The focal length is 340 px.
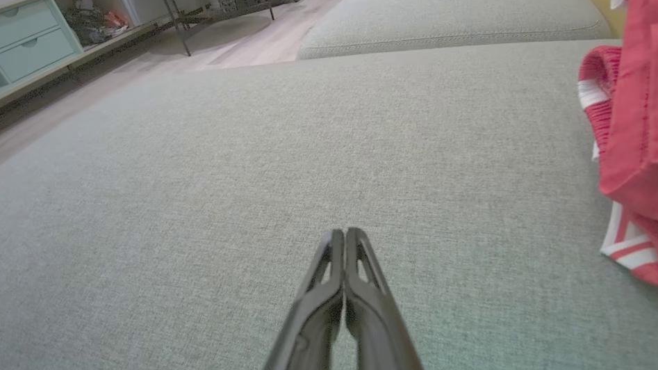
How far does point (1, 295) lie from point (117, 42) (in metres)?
2.41

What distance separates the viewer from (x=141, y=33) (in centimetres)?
250.9

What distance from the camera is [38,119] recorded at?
5.512ft

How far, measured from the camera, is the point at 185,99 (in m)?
0.42

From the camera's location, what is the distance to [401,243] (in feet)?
0.62

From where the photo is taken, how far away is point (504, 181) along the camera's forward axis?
201 mm

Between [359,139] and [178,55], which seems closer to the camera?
[359,139]

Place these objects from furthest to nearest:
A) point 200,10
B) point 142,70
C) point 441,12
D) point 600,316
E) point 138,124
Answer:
point 200,10
point 142,70
point 441,12
point 138,124
point 600,316

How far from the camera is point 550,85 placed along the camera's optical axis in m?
0.27

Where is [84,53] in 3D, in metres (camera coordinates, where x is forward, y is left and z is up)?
(1.913, 1.370, 0.734)

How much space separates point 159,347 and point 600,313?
0.710 feet

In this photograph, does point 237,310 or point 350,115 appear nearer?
point 237,310

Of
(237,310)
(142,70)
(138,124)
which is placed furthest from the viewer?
(142,70)

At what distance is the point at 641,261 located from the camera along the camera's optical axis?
0.14 metres

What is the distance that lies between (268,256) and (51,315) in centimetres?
15.2

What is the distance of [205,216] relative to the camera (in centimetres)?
24.1

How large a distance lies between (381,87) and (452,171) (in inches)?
5.56

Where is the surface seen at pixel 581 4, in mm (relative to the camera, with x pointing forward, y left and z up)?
(543, -421, 300)

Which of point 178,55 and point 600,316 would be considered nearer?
point 600,316

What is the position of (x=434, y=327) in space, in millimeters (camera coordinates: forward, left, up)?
(156, -48, -65)

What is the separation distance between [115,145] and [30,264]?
14.8 cm

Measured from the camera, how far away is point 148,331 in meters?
0.20

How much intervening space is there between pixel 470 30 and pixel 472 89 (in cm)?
32.4
